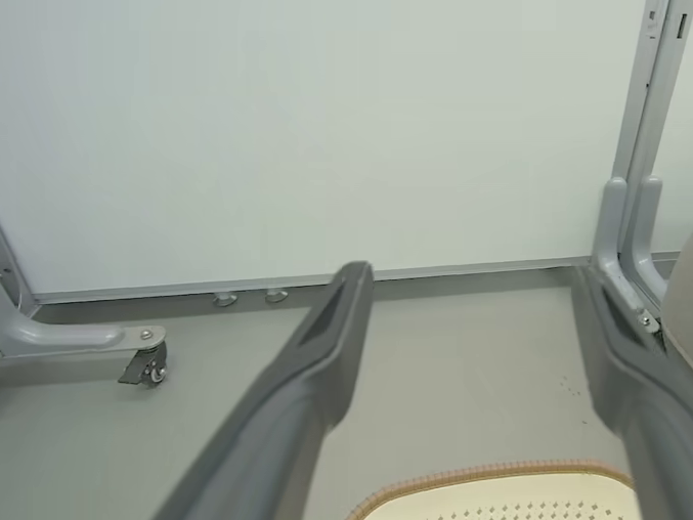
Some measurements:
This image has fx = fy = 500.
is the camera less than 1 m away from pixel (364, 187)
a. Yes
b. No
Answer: a
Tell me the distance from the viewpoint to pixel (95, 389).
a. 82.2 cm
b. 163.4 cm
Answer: a
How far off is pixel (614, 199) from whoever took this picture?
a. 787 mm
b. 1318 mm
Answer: a
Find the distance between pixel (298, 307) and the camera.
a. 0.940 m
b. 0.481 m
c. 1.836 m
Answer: a
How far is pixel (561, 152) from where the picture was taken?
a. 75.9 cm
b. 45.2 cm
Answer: a
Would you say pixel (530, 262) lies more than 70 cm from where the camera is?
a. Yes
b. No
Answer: a
